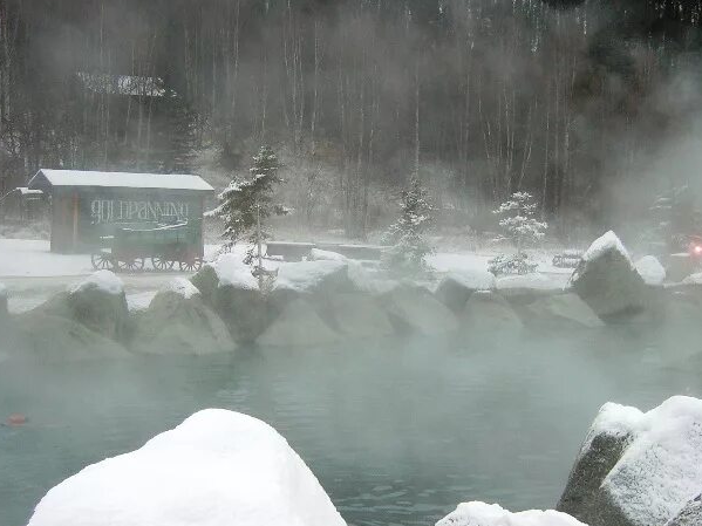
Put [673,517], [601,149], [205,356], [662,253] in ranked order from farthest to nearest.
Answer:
[601,149]
[662,253]
[205,356]
[673,517]

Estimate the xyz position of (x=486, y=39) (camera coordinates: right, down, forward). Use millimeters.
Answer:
(8335, -13700, 52070)

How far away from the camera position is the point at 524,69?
1969 inches

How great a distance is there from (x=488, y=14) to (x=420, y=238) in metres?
36.5

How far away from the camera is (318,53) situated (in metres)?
50.2

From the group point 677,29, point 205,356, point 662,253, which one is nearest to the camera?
point 205,356

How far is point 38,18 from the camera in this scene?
4541 centimetres

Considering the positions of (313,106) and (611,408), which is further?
(313,106)

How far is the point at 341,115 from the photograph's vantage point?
4742 centimetres

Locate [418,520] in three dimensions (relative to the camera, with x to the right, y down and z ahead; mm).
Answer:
(585, 2206, 7310)

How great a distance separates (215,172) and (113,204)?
18.6m

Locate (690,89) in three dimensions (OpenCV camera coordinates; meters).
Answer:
(20.76, -10.60, 51.54)

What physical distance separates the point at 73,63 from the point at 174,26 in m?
8.60

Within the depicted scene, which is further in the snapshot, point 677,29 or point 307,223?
point 677,29

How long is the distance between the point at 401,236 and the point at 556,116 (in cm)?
2833

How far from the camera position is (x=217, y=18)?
171ft

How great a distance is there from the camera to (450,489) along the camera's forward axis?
8.22m

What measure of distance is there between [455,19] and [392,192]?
16.2 m

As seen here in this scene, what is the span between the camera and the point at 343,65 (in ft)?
164

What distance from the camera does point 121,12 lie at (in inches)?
1942

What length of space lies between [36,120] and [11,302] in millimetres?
29493

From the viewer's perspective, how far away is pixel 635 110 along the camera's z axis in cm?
4882

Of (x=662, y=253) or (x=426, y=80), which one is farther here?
(x=426, y=80)
